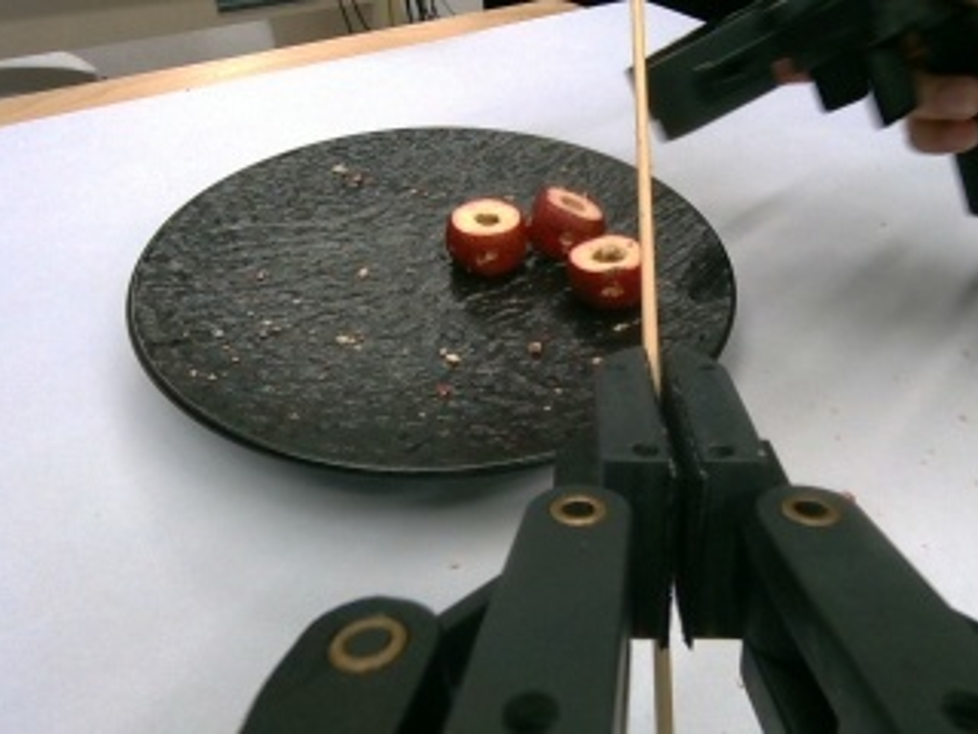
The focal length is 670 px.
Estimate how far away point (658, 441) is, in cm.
8.3
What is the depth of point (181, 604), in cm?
16.3
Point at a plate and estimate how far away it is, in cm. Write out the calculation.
Pixel: (374, 362)
Opposite edges: (129, 301), (576, 301)
Span in the image = 576 − 129 = 447 px
True span ≈ 14.6 cm
Distance = focal length × true span / span in the image = 670 × 14.6 / 447 = 21.9 cm
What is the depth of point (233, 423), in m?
0.17
